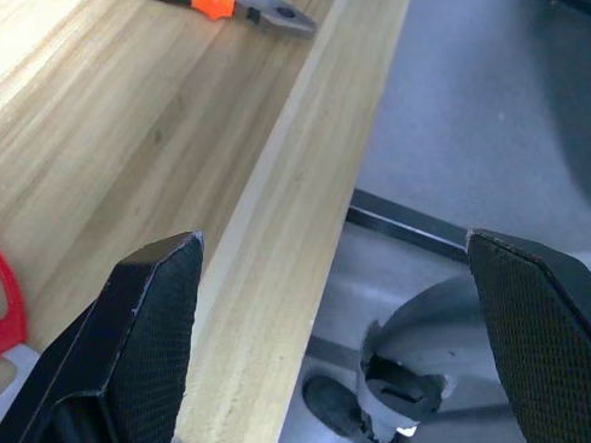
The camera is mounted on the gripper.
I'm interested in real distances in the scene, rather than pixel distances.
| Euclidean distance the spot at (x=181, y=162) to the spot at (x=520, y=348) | 18.6 cm |
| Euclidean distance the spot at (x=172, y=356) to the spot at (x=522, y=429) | 6.1 cm |
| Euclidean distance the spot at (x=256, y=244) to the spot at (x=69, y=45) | 15.0 cm |
